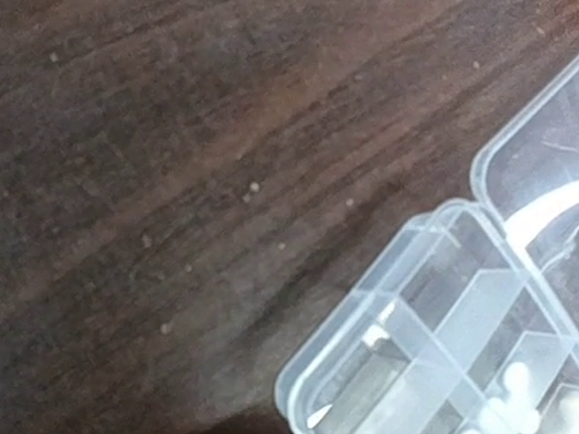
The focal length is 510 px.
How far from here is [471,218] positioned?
113 millimetres

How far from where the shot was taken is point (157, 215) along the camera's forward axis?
103 millimetres

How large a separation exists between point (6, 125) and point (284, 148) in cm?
6.0

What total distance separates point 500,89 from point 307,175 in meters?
0.069

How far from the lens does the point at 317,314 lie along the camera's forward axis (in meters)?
0.113

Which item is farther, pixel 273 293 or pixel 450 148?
pixel 450 148

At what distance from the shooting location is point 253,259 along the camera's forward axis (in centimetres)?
10.9

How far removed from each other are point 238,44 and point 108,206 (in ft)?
0.154

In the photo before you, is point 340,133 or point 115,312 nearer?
point 115,312

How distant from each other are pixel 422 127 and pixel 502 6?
0.189 ft

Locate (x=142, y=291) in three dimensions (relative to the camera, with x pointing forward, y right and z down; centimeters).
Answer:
(10.0, -3.0, 1.5)

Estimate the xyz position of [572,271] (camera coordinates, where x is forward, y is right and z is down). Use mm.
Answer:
(143, 88, 15)

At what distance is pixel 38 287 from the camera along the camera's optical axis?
93 mm

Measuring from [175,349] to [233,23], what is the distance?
74 millimetres

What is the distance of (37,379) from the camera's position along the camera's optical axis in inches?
3.57

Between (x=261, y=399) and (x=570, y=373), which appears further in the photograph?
(x=570, y=373)

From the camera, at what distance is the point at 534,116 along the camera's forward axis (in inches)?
5.65

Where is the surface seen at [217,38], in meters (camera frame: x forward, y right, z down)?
(0.112, -0.016, -0.041)

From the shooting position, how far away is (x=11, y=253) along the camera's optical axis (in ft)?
0.302

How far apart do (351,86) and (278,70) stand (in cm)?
1.9

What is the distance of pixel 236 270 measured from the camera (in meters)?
0.108
